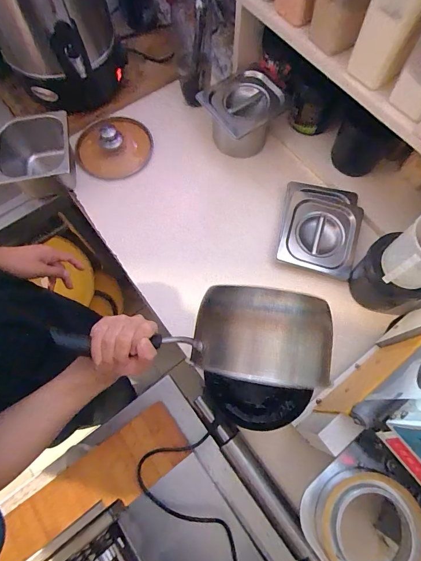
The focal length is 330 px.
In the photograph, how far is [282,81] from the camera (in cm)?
75.0

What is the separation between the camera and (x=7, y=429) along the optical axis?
0.390 metres

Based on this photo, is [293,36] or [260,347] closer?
[260,347]

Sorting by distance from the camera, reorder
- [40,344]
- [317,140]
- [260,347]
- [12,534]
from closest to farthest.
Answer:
[260,347] < [40,344] < [12,534] < [317,140]

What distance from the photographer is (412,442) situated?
0.333 metres

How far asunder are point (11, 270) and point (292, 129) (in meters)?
0.685

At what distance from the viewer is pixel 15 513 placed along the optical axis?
54.4 centimetres

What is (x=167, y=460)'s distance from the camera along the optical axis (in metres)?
0.560

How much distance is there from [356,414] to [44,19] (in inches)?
34.66

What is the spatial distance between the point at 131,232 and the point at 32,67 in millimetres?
435

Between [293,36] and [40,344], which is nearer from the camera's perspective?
[40,344]

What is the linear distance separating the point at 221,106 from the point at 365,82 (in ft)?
1.037

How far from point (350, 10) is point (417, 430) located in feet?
2.171

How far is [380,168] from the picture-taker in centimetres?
78.7

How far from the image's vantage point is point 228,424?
1.900ft

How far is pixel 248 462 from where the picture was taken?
0.555 meters

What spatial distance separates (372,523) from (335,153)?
74.0cm

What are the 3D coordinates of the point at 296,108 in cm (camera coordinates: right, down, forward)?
(19.7, -39.2, 74.4)

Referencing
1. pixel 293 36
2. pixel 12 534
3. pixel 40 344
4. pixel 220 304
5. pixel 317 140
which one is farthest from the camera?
pixel 317 140

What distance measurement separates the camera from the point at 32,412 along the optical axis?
407 millimetres

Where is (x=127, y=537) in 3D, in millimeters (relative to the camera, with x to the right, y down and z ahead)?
(-101, 312, 395)

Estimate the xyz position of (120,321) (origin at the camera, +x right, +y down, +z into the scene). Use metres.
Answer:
(-0.114, 0.052, 0.416)

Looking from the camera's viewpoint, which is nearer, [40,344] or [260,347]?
[260,347]
